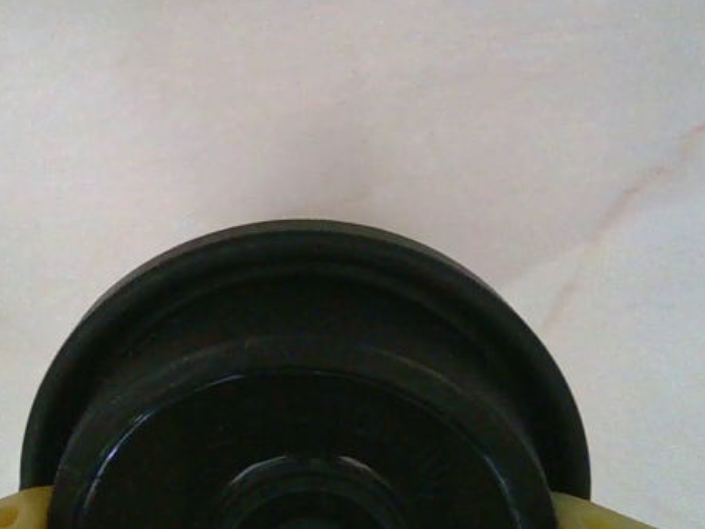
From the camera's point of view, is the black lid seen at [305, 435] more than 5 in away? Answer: No
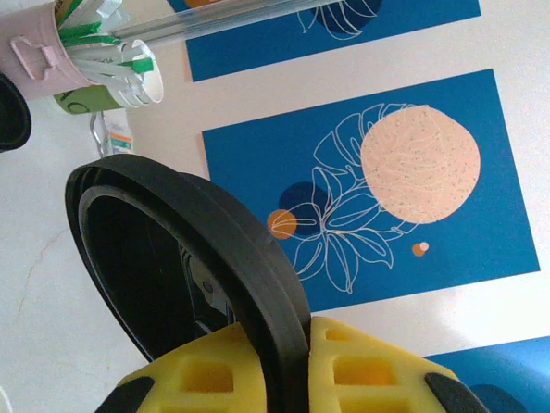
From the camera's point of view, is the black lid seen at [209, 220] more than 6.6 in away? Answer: No
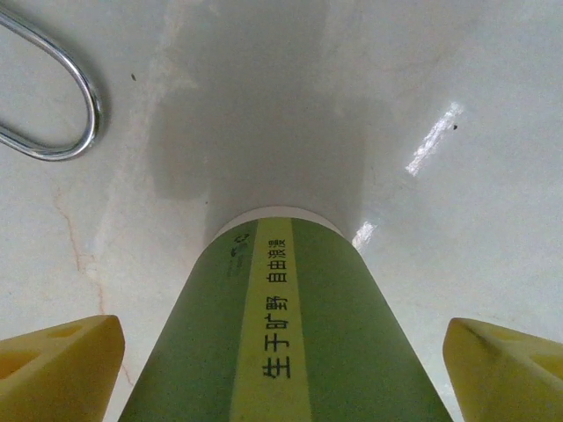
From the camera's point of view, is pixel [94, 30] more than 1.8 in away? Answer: Yes
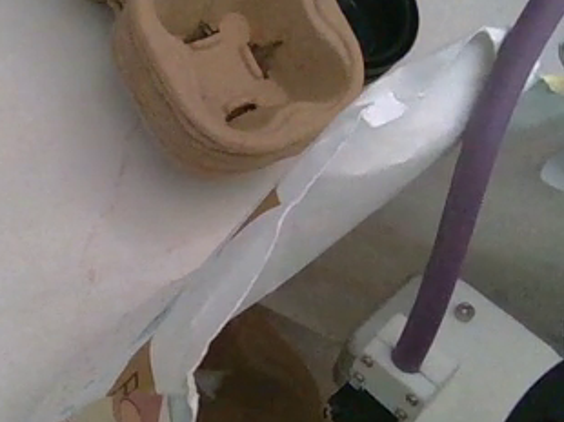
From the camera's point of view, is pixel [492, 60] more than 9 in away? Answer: No
